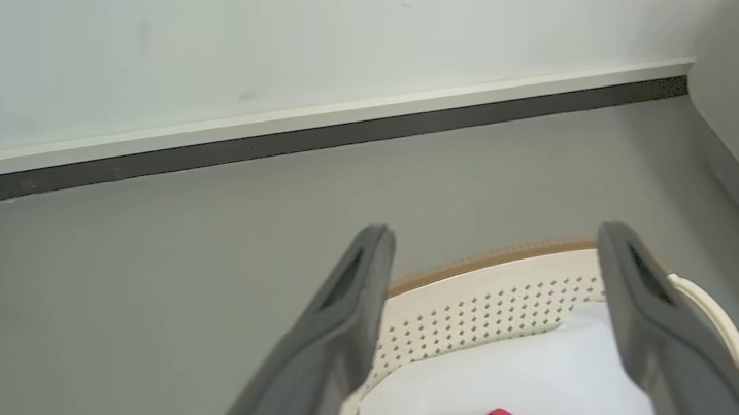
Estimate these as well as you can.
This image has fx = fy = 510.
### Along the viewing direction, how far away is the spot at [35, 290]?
~0.642 meters

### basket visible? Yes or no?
Yes

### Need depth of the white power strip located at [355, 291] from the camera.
Not in frame

